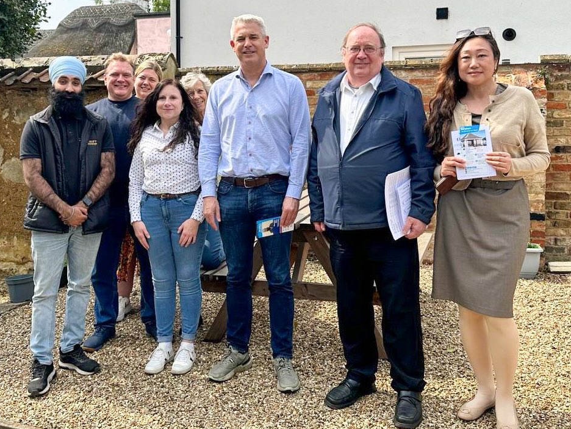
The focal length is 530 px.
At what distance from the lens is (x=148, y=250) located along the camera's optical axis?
11.8 feet

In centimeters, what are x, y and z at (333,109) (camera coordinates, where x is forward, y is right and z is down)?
(297, 27, -59)

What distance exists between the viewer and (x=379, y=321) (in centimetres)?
443

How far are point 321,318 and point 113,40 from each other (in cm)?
2160

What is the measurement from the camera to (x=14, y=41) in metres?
5.80

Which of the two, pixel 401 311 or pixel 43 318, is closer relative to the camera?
pixel 401 311

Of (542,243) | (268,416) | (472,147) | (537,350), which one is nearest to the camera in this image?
(472,147)

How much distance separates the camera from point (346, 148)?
2.87 meters

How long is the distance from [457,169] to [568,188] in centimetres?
392

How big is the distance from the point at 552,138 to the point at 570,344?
2.64 metres

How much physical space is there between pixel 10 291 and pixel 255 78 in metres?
3.76

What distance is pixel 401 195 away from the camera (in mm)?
2821

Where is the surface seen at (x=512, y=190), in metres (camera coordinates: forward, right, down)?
(2.66, 1.13, -0.12)

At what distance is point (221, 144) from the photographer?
3364 mm

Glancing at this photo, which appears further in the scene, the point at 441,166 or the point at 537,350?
the point at 537,350

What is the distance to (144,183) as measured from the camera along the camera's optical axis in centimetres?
354

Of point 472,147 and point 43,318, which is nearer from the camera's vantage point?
point 472,147

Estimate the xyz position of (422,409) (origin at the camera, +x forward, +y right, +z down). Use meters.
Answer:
(3.07, 0.78, 1.11)

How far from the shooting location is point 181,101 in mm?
3566

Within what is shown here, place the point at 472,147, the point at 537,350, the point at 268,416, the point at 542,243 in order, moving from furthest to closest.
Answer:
the point at 542,243 > the point at 537,350 > the point at 268,416 > the point at 472,147

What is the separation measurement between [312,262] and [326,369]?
2.88m

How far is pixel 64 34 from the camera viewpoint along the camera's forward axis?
23785mm

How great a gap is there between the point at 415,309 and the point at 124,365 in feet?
6.88
